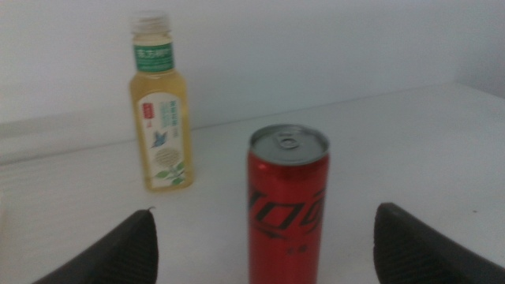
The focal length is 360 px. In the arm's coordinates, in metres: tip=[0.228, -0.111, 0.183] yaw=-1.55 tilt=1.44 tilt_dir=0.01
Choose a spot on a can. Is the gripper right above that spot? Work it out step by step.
Can: pixel (288, 156)
Going straight down, the gripper lands: below the picture
Gap right in the picture ≈ 0.022 m
Gap up in the picture ≈ 0.114 m
Picture right, in the arm's axes = (cos(yaw), sin(yaw)) = (cos(-1.55), sin(-1.55)) = (0.021, -1.000)
Picture up, in the arm's axes = (-sin(yaw), cos(yaw)) = (1.000, 0.021)
Move = gap right · picture right + gap up · picture up = 0.022 · (0.021, -1.000) + 0.114 · (1.000, 0.021) = (0.114, -0.020) m
New position = tip + move = (0.228, -0.111) + (0.114, -0.020) = (0.342, -0.131) m
Distance to move = √(0.114² + (-0.020)²) = 0.116 m
Lined up (within 0.02 m)? 0.116 ≥ 0.02, so no
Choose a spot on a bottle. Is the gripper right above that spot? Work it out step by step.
Bottle: pixel (156, 83)
Going straight down, the gripper lands: below the picture
Gap right in the picture ≈ -0.102 m
Gap up in the picture ≈ 0.279 m
Picture right, in the arm's axes = (cos(yaw), sin(yaw)) = (cos(-1.55), sin(-1.55)) = (0.021, -1.000)
Picture up, in the arm's axes = (-sin(yaw), cos(yaw)) = (1.000, 0.021)
Move = gap right · picture right + gap up · picture up = -0.102 · (0.021, -1.000) + 0.279 · (1.000, 0.021) = (0.277, 0.108) m
New position = tip + move = (0.228, -0.111) + (0.277, 0.108) = (0.505, -0.003) m
Distance to move = √(0.277² + 0.108²) = 0.297 m
Lined up (within 0.02 m)? 0.297 ≥ 0.02, so no
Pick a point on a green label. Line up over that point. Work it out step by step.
Green label: pixel (153, 56)
Going straight down, the gripper lands: below the picture
Gap right in the picture ≈ -0.105 m
Gap up in the picture ≈ 0.285 m
Picture right, in the arm's axes = (cos(yaw), sin(yaw)) = (cos(-1.55), sin(-1.55)) = (0.021, -1.000)
Picture up, in the arm's axes = (-sin(yaw), cos(yaw)) = (1.000, 0.021)
Move = gap right · picture right + gap up · picture up = -0.105 · (0.021, -1.000) + 0.285 · (1.000, 0.021) = (0.283, 0.111) m
New position = tip + move = (0.228, -0.111) + (0.283, 0.111) = (0.511, 0.000) m
Distance to move = √(0.283² + 0.111²) = 0.304 m
Lined up to begin with (within 0.02 m)? 0.304 ≥ 0.02, so no
